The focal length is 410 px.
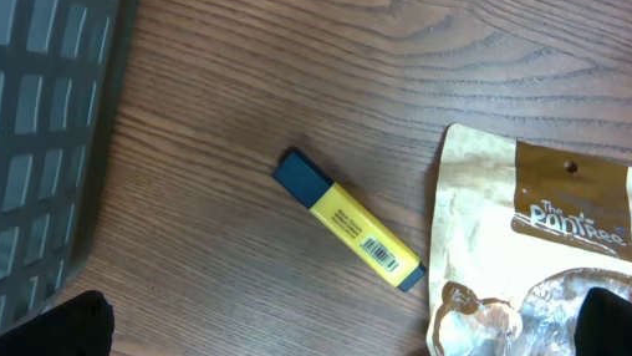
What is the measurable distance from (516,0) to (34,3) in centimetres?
24.9

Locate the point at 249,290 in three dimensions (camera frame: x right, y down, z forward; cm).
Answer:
(-4.7, 7.9, 28.6)

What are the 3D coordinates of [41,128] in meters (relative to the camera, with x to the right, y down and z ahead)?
(-0.128, -0.023, 0.190)

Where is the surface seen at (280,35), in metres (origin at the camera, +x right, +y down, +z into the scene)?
(-0.022, -0.091, 0.257)

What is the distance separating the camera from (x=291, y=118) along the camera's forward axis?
264 mm

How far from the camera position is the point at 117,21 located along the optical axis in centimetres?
24.1

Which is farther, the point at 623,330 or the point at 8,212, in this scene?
the point at 8,212

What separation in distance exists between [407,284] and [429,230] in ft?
0.124

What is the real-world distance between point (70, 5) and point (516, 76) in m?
0.244

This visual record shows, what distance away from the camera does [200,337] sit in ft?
0.971

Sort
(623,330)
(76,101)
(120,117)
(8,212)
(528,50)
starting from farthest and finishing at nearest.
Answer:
(120,117) → (528,50) → (76,101) → (8,212) → (623,330)

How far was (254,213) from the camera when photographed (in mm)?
277

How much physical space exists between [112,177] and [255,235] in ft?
0.355

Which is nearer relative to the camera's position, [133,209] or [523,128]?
[523,128]

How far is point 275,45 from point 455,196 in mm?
146

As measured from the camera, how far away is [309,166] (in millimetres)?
251

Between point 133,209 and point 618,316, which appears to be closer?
point 618,316

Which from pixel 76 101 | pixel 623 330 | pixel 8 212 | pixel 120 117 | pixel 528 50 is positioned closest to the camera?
pixel 623 330

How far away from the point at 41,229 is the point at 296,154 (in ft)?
0.470

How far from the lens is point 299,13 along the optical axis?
254 millimetres

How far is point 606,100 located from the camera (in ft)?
0.790

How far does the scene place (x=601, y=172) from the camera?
0.240 metres

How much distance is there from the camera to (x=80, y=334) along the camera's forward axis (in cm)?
8.3
